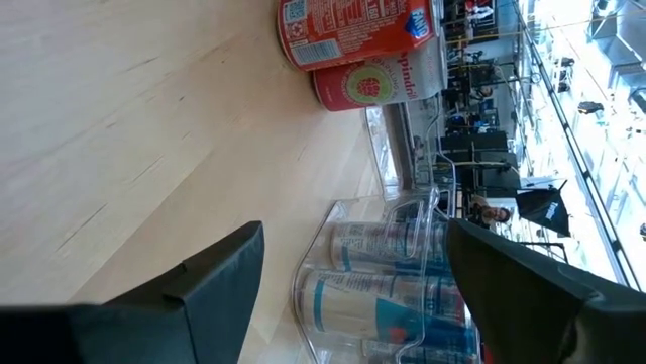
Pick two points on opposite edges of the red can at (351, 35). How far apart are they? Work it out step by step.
Real size ≈ 12.0 cm
Endpoints: (280, 35), (432, 35)
Size in the image = 432 - 280 = 152 px
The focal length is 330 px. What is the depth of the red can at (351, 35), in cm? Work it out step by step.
Distance from the camera = focal length · real size / size in the image = 330 · 12.0 / 152 = 26.1 cm
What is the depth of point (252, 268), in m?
0.092
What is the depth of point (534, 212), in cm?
270.2
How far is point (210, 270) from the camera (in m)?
0.070
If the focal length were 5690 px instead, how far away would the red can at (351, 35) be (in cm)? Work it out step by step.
Distance from the camera = focal length · real size / size in the image = 5690 · 12.0 / 152 = 449.2 cm
